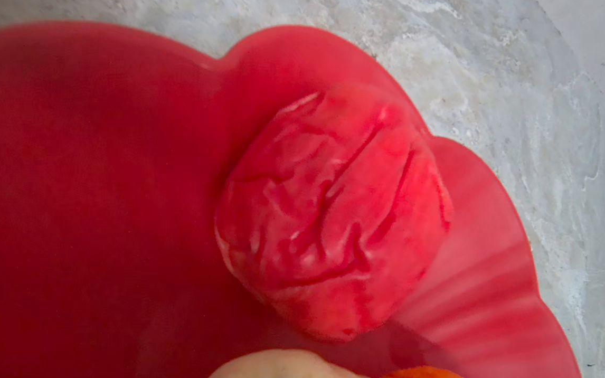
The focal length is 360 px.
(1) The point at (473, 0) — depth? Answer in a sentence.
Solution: The point at (473, 0) sits about 33.3 cm away.
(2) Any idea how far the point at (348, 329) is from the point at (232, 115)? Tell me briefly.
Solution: About 6.6 cm, straight-line.
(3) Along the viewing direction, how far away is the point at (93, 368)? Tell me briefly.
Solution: Around 9.6 cm.
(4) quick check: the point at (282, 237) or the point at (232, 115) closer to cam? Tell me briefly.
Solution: The point at (282, 237), I think.
